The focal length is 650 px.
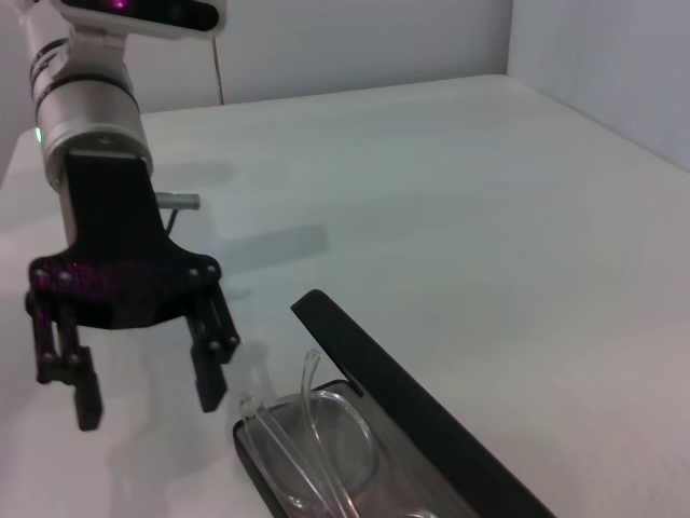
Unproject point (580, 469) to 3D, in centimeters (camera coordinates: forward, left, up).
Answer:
(32.6, -11.3, -10.3)

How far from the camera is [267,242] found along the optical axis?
50.2 cm

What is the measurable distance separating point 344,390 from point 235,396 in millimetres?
61

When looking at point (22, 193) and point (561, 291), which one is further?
point (22, 193)

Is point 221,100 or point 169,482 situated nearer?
point 169,482

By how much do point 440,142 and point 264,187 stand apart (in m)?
0.19

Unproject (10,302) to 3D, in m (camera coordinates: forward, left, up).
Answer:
(0.444, 0.230, -0.028)

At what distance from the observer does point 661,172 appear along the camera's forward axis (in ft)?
1.91

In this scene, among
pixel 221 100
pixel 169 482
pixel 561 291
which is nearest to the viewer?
pixel 169 482

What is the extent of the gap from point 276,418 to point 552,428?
0.15m

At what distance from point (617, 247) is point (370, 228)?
185 mm

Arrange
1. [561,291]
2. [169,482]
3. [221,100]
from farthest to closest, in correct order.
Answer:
1. [221,100]
2. [561,291]
3. [169,482]

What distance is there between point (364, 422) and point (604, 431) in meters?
0.13

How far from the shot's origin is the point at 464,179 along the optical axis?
587 mm

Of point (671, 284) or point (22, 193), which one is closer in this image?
point (671, 284)

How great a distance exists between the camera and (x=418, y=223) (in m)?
0.52

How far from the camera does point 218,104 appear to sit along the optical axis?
796 millimetres

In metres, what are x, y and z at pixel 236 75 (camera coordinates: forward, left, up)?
(0.788, 0.139, 0.223)

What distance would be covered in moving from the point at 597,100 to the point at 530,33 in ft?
0.46

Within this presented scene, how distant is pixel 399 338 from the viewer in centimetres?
40.5

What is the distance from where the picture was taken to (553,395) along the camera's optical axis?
0.37 meters

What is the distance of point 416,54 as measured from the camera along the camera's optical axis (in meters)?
0.83

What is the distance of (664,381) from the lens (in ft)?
1.23
